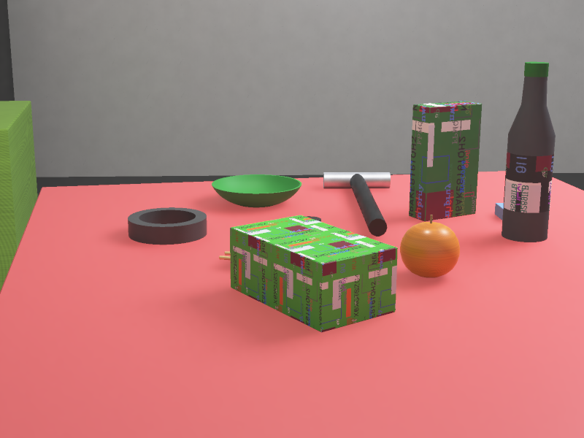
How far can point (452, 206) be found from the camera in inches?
50.32

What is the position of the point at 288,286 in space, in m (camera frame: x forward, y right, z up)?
(0.882, -0.003, -0.068)

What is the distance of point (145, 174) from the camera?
4613 millimetres

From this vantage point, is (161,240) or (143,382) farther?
(161,240)

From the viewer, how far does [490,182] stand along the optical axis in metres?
1.52

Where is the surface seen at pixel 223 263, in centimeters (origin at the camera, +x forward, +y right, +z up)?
(106.4, -8.2, -5.3)

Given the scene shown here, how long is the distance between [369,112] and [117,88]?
1308mm

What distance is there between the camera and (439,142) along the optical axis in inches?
48.82

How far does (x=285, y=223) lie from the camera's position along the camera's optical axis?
38.43 inches

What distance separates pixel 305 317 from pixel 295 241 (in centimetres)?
8.4

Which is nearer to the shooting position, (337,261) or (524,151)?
(337,261)

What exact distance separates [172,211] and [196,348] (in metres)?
0.44

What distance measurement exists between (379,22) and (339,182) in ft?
10.49

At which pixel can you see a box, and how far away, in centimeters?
(314, 271), 84.2 centimeters

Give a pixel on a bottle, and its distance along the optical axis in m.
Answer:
[529,162], 1.132 m

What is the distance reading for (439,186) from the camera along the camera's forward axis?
49.55 inches

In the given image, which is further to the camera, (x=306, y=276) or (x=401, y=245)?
(x=401, y=245)

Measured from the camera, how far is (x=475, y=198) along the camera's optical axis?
51.07 inches

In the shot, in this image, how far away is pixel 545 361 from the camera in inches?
30.86
